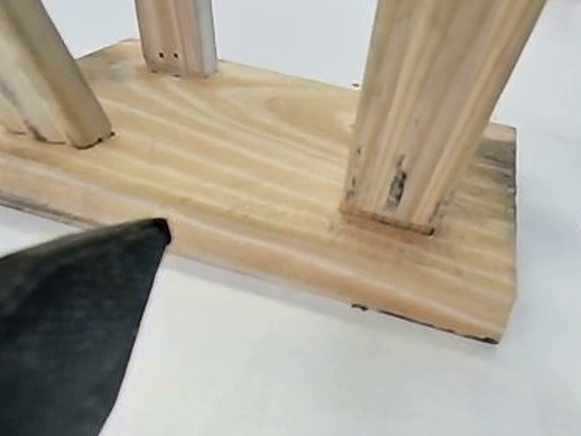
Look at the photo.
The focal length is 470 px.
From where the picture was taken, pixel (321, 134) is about 9.1 inches away.
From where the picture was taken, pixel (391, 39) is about 5.3 inches away.
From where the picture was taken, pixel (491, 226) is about 7.1 inches away.
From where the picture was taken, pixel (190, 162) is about 7.9 inches away.
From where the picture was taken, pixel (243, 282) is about 7.2 inches away.
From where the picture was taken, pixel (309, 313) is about 6.8 inches away.
